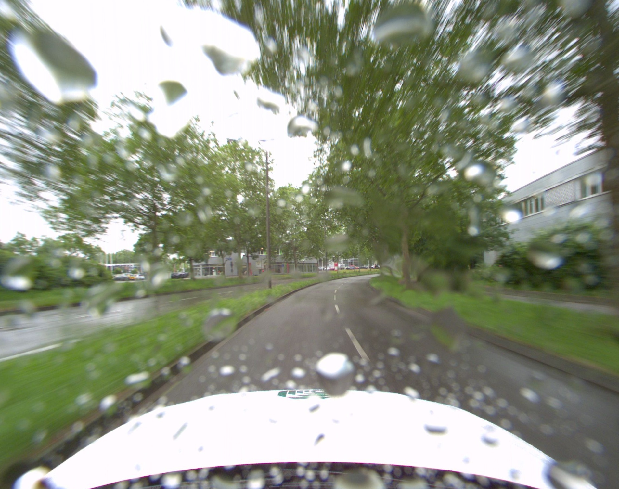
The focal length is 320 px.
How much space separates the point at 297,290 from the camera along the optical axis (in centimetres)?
2407

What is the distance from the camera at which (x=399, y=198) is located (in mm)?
19107

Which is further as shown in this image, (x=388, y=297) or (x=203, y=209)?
(x=203, y=209)

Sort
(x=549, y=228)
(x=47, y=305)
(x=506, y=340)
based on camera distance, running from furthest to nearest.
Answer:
(x=549, y=228) > (x=47, y=305) > (x=506, y=340)

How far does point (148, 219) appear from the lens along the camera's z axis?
88.0 feet

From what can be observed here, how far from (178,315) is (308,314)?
473 cm

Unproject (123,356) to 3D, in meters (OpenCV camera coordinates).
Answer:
(-2.78, 1.66, 4.49)

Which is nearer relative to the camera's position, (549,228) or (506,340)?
(506,340)

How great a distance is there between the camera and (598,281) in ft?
50.4

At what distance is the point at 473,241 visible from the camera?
3065 centimetres

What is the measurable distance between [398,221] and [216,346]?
755 inches

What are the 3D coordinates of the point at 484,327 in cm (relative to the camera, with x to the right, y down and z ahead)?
(421, 199, 762)

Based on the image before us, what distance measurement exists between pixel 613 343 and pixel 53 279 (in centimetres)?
3547

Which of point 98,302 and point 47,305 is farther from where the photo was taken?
point 98,302

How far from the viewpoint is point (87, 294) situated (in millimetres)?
15662

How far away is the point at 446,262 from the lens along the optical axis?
1430 inches

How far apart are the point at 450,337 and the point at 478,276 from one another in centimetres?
2239

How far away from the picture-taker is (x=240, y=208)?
38.4 metres

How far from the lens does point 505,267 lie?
72.3 feet

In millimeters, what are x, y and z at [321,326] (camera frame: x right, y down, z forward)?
(324, 2287, 8714)

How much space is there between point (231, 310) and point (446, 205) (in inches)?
715

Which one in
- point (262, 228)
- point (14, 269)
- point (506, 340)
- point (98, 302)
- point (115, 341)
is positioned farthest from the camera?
point (262, 228)

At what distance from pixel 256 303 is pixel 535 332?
29.1 ft
